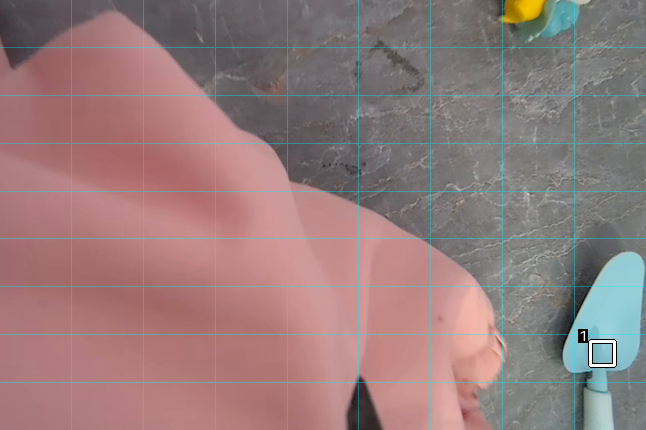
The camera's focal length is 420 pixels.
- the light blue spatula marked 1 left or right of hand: right
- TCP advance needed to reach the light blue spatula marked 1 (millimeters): 153
